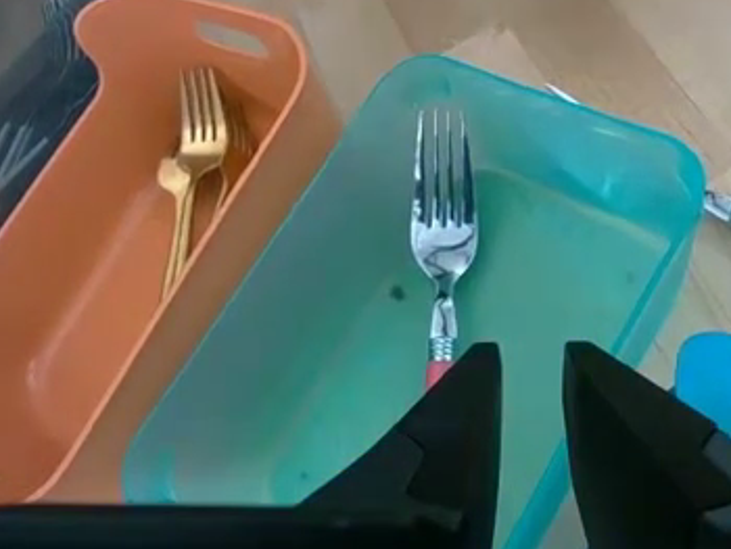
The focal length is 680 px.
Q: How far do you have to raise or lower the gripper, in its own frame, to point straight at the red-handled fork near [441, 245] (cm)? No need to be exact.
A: The gripper should go 3 centimeters down.
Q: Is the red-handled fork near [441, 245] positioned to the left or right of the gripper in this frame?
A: Pretty sure it's left.
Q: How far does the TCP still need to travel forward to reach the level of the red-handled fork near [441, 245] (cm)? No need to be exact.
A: 16 centimeters along the approach axis.
